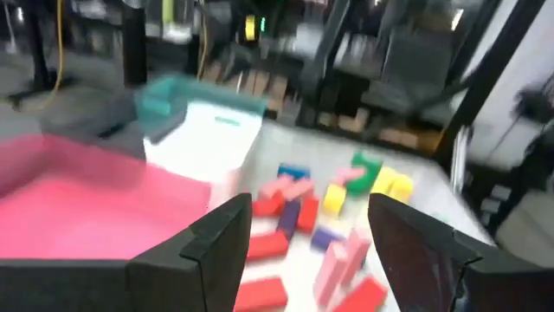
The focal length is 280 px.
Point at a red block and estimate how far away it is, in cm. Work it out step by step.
Location: (268, 243)
Edge pixels: (264, 234), (269, 258)
Size in pixels = √((269 - 264)² + (258 - 234)²) = 25 px
Physical size ≈ 3.0 cm
Depth = focal length × physical size / size in pixels = 280 × 3.0 / 25 = 33.6 cm
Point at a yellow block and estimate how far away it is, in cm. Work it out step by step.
Location: (335, 195)
Edge pixels: (328, 215), (338, 185)
Size in pixels = √((338 - 328)² + (215 - 185)²) = 32 px
Physical size ≈ 5.2 cm
Depth = focal length × physical size / size in pixels = 280 × 5.2 / 32 = 45.5 cm
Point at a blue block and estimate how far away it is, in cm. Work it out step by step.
Location: (297, 172)
Edge pixels: (278, 169), (309, 175)
Size in pixels = √((309 - 278)² + (175 - 169)²) = 32 px
Physical size ≈ 5.9 cm
Depth = focal length × physical size / size in pixels = 280 × 5.9 / 32 = 51.6 cm
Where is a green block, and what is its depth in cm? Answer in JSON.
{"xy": [358, 186], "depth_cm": 51.5}
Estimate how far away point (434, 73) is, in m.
1.43
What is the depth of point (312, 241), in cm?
39.0
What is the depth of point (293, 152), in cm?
61.7
